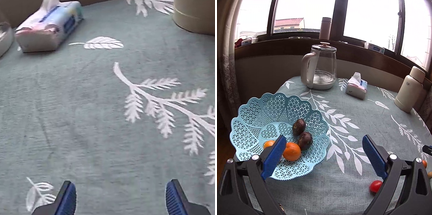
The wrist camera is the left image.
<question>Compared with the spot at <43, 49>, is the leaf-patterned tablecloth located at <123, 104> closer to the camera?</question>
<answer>Yes.</answer>
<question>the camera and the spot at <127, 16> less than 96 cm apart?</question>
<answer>Yes.</answer>
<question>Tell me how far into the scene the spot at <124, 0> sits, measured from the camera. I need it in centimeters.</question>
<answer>48.5 cm.</answer>
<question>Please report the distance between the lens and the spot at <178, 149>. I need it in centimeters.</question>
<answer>20.6 cm.</answer>
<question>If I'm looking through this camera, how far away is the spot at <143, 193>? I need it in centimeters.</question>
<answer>18.6 cm.</answer>
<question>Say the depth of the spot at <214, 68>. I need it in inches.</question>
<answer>10.7 in.</answer>
